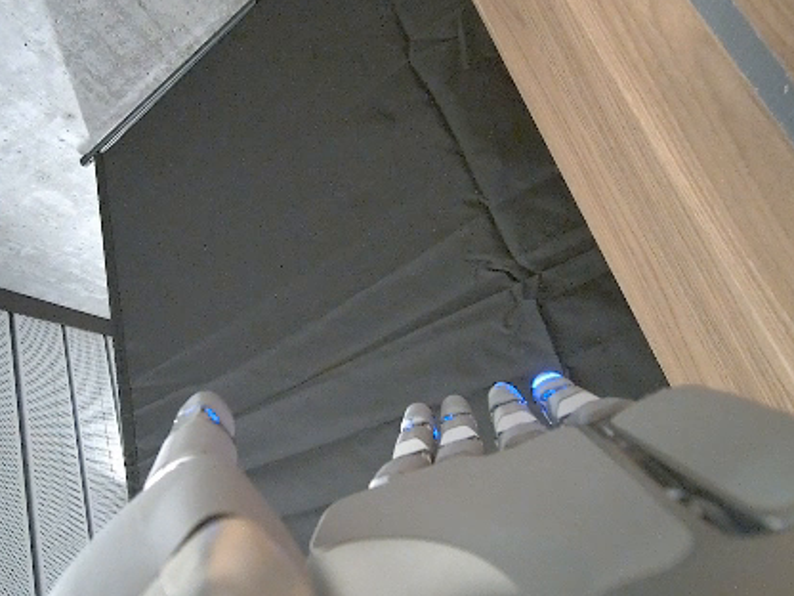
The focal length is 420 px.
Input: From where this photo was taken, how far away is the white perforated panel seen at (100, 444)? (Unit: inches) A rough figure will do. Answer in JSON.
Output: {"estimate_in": 66}
